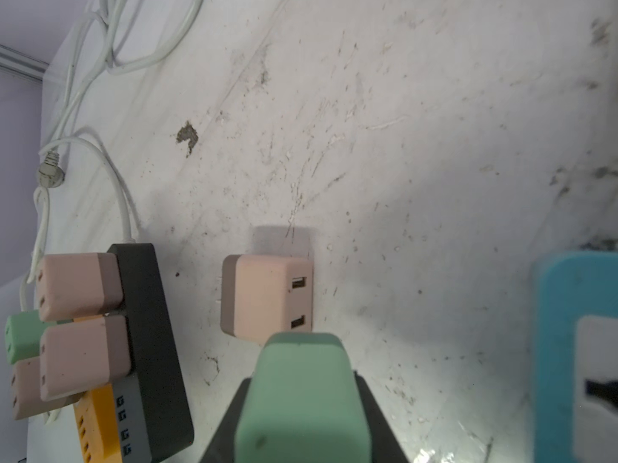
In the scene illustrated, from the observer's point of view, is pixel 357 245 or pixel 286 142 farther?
pixel 286 142

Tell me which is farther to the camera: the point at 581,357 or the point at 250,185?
the point at 250,185

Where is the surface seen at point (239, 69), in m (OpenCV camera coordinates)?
(-0.049, -0.106, 0.199)

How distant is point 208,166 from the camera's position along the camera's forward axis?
0.706ft

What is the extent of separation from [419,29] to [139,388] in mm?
260

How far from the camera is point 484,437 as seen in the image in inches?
4.24

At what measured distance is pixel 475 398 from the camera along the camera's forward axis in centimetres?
11.0

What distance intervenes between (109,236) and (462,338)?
14.05 inches

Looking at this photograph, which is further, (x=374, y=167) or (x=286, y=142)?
(x=286, y=142)

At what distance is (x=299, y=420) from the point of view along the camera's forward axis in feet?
0.179

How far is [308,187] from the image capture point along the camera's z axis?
159 millimetres

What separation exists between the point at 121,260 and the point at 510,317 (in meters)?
0.257

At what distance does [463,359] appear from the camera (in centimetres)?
11.3

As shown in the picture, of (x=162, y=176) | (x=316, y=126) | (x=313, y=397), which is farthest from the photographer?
(x=162, y=176)

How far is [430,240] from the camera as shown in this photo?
0.399ft

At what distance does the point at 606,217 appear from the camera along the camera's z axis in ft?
0.303

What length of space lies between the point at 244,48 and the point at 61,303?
0.205 meters

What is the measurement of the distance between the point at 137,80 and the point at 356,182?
0.285 metres

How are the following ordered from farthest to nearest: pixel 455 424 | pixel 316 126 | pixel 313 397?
pixel 316 126, pixel 455 424, pixel 313 397

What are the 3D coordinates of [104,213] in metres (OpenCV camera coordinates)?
(-0.242, -0.020, 0.331)

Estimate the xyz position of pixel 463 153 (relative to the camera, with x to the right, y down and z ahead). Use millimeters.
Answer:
(61, -29, 116)

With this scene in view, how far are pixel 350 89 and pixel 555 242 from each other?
105mm

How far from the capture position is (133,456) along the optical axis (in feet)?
0.649
